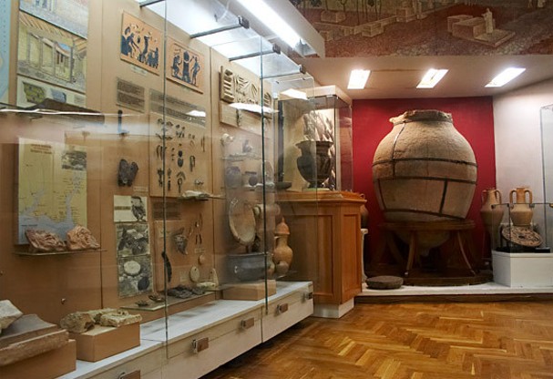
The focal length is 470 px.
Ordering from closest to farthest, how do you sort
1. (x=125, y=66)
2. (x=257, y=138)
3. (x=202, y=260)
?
(x=125, y=66) < (x=202, y=260) < (x=257, y=138)

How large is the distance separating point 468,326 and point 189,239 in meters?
2.21

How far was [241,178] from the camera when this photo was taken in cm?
309

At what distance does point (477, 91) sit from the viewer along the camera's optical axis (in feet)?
18.9

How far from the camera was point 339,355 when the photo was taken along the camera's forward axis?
2754 mm

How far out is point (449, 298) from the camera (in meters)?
4.50

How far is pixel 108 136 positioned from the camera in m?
2.15

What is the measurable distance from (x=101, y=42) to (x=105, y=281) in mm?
1078

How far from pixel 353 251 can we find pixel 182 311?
6.52 feet

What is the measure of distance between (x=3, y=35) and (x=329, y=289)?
9.40 ft

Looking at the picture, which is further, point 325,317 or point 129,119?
point 325,317

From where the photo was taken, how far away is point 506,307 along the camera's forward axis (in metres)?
4.22

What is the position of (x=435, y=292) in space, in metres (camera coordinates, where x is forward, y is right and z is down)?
(4.53, 1.54, 1.00)

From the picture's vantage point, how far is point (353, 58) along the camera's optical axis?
446cm

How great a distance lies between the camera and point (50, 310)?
183 cm

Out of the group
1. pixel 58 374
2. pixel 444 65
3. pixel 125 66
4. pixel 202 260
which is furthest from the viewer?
pixel 444 65

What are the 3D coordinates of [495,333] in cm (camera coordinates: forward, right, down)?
(325, 152, 100)

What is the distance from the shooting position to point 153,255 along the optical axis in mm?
2359

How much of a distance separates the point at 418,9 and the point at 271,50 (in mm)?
2001

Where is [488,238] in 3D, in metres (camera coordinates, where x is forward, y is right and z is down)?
(5.86, 2.66, 0.61)

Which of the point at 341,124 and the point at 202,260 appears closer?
the point at 202,260

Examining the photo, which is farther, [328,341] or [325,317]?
[325,317]

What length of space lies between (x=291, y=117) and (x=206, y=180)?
48.3 inches
